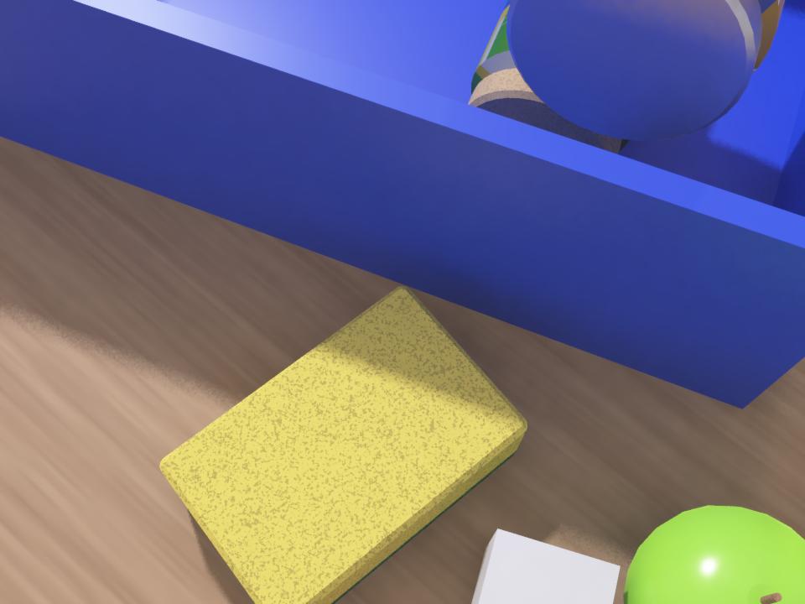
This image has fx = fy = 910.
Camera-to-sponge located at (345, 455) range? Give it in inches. 12.4
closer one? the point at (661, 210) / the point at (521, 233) point at (661, 210)
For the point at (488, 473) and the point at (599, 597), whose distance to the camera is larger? point at (488, 473)
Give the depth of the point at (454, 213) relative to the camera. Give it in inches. 12.3
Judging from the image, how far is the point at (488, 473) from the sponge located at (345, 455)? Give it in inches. 2.4
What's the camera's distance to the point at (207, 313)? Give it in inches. 14.7
